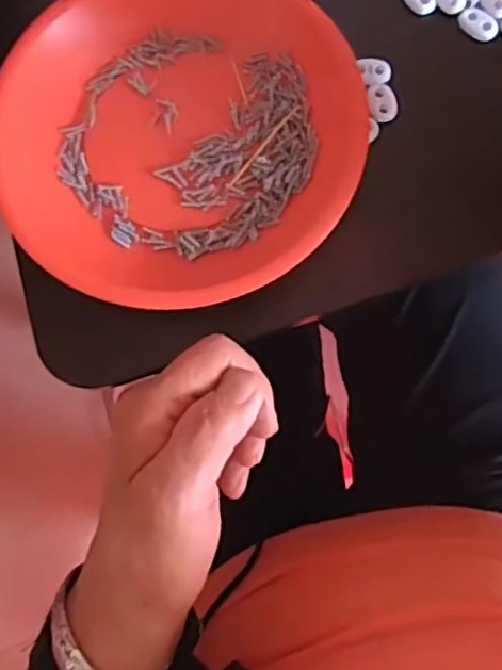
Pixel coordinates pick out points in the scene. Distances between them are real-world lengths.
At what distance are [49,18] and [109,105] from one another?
0.184ft

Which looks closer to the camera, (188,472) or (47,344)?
(188,472)

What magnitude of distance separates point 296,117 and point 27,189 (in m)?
0.15

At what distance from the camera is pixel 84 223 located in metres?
0.34

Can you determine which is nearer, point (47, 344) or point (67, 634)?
point (67, 634)

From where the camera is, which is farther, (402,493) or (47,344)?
(402,493)

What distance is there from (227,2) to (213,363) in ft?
0.72

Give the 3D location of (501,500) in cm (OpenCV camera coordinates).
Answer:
(16.7, 10.6, 46.2)

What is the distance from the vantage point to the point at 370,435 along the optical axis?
0.53 meters

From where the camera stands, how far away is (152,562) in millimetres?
253

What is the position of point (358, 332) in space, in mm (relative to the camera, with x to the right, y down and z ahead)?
(83, -4, 509)

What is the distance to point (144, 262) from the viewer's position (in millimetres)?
336

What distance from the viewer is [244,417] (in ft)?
0.85

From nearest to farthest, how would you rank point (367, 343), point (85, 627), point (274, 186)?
point (85, 627)
point (274, 186)
point (367, 343)

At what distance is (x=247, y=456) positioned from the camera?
298mm

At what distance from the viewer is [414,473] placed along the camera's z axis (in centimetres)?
50.0

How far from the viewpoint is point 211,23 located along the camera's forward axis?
1.180ft

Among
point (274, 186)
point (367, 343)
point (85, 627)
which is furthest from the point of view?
point (367, 343)

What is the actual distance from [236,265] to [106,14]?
0.542 feet

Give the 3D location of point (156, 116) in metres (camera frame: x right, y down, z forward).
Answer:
(-0.053, -0.123, 0.353)

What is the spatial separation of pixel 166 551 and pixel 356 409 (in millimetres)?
307

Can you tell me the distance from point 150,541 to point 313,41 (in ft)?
0.85

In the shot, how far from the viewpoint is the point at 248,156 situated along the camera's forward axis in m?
0.34
